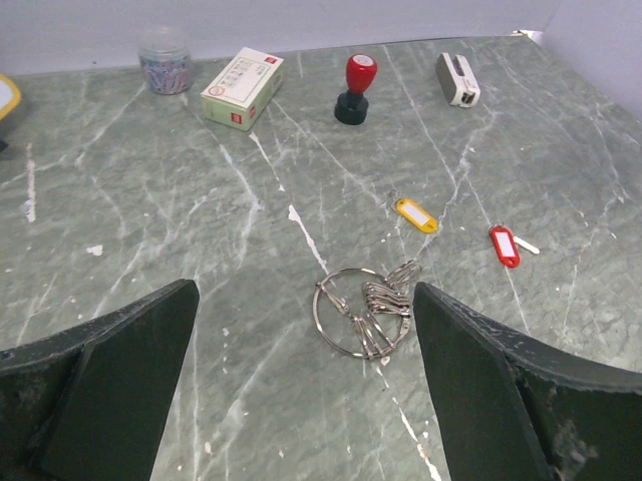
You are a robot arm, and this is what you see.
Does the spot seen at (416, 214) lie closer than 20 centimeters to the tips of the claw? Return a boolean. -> False
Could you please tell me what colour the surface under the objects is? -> Grey with white veins
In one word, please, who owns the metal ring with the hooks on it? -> Unknown
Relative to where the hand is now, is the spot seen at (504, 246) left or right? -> Right.
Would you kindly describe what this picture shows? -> Two dark gripper fingers reach over a grey marble-patterned surface holding a metal ring with hooks, a few coloured tags, a small box, a clear container and some other small items.
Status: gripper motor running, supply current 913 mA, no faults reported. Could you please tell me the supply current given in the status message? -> The supply current is 913 mA.
